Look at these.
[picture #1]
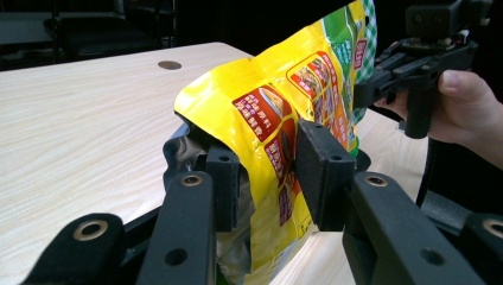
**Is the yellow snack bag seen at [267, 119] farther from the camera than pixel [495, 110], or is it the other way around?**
pixel [495, 110]

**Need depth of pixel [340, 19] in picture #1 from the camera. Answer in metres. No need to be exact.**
about 0.17 metres

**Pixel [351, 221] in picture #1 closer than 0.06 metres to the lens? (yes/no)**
no

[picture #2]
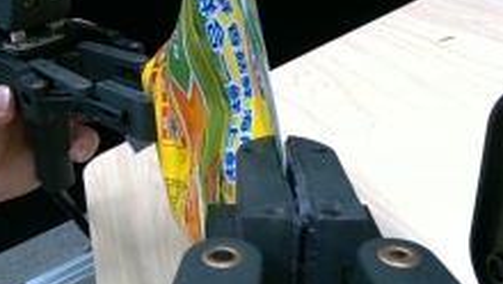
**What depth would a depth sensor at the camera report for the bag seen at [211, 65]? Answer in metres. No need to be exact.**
about 0.14 metres

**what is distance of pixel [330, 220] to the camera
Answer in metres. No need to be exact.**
about 0.08 metres

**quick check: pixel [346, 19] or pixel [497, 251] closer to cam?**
pixel [497, 251]

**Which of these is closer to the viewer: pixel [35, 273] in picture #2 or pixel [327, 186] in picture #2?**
pixel [327, 186] in picture #2

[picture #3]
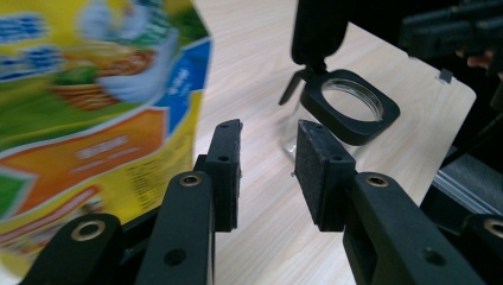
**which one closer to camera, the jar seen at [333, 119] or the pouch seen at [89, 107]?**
the pouch

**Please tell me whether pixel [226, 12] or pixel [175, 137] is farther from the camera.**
pixel [226, 12]

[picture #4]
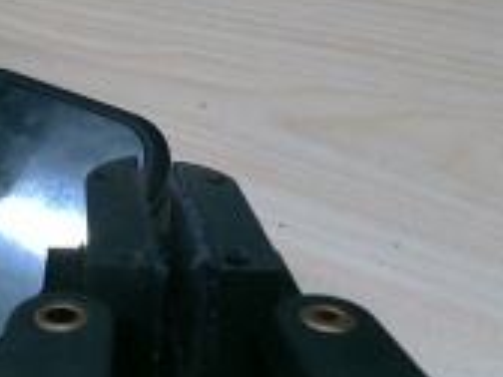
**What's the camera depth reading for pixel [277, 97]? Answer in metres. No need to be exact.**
about 0.28 metres

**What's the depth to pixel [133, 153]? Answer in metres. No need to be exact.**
about 0.12 metres

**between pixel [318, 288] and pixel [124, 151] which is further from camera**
pixel [318, 288]

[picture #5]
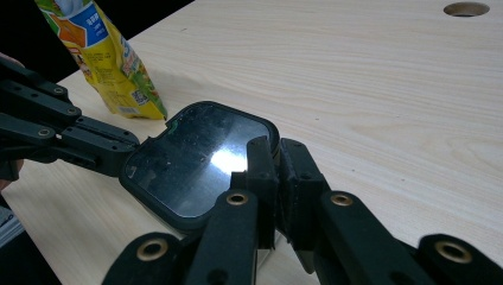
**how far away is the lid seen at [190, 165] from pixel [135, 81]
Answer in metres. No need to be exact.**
about 0.20 metres

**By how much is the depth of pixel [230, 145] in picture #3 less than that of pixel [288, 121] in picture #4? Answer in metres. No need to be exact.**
0.17 metres

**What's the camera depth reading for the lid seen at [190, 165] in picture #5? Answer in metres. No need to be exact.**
about 0.12 metres

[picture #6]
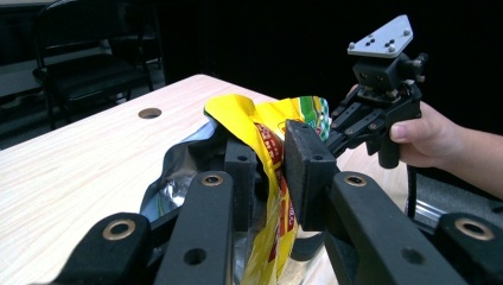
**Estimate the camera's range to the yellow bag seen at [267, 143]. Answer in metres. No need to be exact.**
about 0.11 metres

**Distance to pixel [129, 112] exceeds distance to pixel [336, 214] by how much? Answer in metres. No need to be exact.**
about 0.50 metres

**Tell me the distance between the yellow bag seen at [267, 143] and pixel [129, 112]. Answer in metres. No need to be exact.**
about 0.54 metres

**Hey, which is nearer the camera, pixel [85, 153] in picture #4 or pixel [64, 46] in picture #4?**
pixel [85, 153] in picture #4

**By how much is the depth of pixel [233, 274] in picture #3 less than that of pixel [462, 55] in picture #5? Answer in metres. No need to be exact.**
0.09 metres

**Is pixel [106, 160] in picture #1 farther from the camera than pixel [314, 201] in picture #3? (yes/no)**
yes

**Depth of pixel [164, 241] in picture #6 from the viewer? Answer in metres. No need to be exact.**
about 0.07 metres

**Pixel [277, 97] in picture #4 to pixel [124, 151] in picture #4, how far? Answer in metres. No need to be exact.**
about 0.16 metres

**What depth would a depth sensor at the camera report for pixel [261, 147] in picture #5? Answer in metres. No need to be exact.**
about 0.10 metres

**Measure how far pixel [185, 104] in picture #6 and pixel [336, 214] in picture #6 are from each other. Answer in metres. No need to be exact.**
about 0.58 metres

